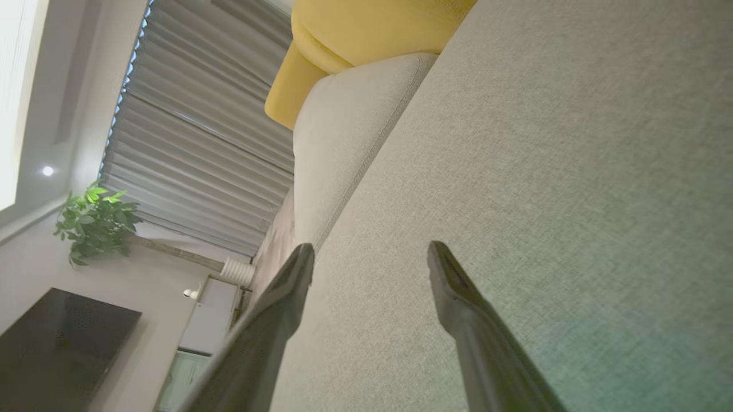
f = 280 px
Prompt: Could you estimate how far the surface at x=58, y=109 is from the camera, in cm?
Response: 259.1 centimetres.

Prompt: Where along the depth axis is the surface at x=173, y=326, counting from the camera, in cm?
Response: 255.8 centimetres.

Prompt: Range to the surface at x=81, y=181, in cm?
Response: 315.3 centimetres.

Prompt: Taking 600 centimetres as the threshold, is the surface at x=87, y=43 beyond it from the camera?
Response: Nope.

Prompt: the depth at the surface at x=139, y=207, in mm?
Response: 3471 millimetres.

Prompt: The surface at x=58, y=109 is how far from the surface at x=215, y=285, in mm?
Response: 2296 millimetres.

